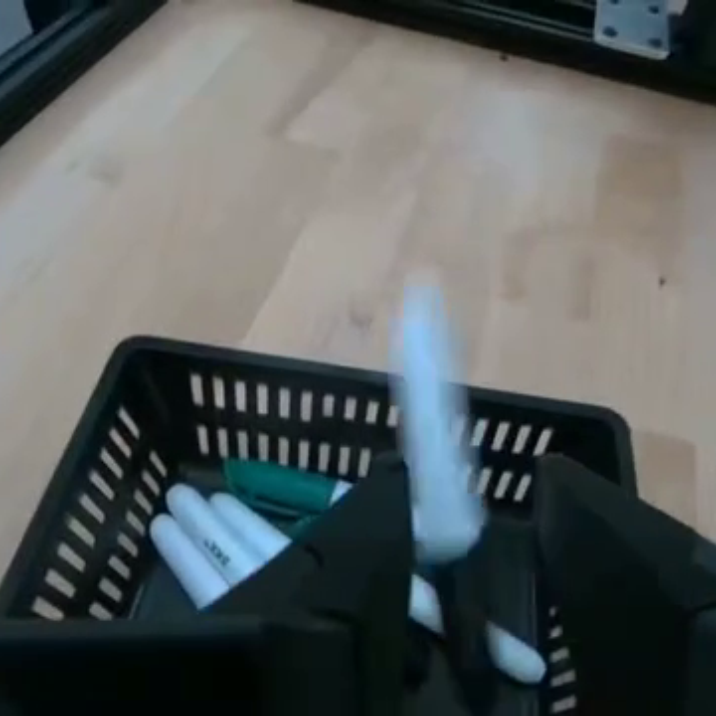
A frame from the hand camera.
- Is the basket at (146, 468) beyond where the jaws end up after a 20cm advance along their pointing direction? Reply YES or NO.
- NO
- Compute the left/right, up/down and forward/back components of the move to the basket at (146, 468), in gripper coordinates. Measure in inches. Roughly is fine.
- 4in left, then 2in down, then 3in forward
